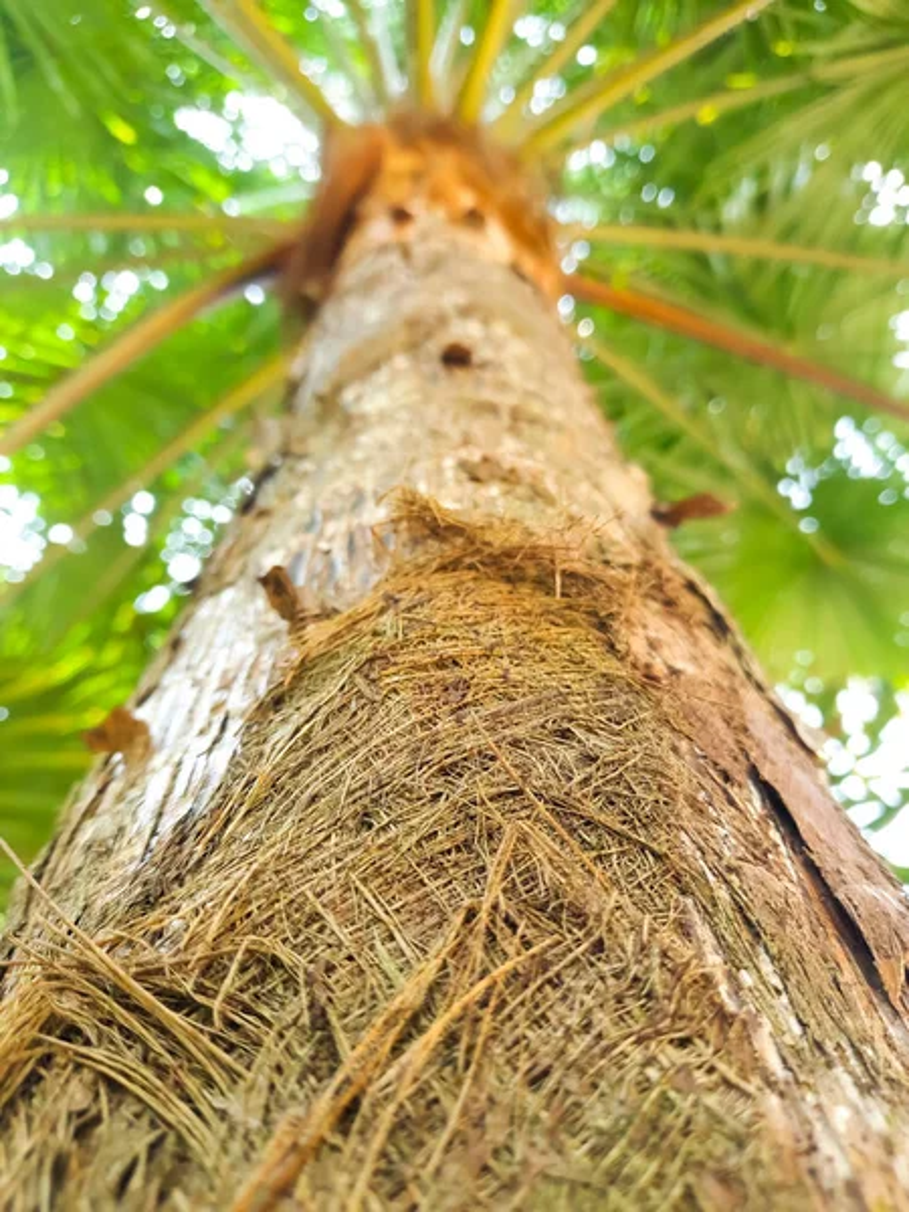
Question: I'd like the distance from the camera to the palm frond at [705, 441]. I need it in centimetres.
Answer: approx. 329.6 cm

